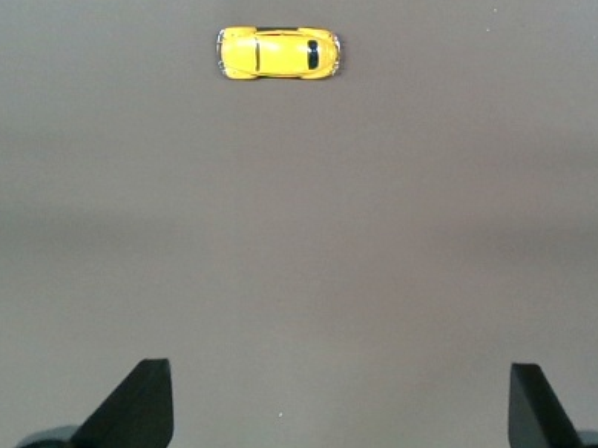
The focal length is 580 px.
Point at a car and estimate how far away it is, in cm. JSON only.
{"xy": [253, 52], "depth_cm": 51.0}
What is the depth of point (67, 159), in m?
0.563
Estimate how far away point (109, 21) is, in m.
0.532
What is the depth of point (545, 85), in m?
0.559
